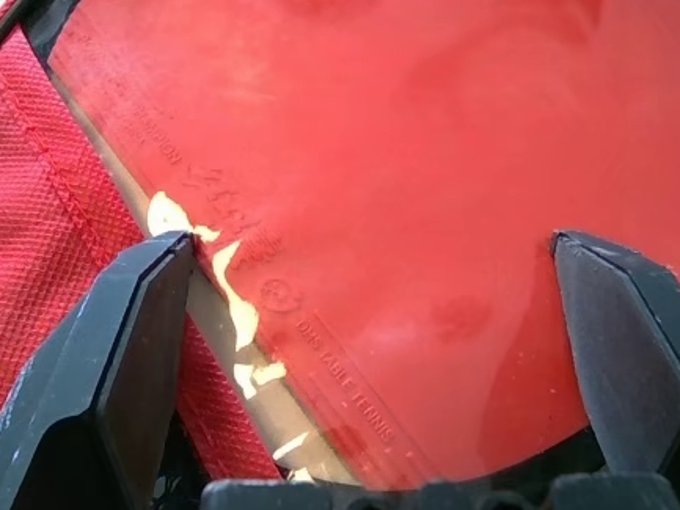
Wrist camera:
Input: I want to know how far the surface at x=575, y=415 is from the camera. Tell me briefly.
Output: I'd say 112 mm.
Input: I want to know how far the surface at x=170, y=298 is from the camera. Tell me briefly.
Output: I'd say 101 mm.
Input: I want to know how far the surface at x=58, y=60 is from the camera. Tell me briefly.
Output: I'd say 132 mm.
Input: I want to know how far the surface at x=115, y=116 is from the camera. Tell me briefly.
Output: I'd say 127 mm.
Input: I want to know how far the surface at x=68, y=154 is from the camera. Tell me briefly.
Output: I'd say 114 mm.
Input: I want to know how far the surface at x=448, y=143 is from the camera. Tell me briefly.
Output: I'd say 126 mm.
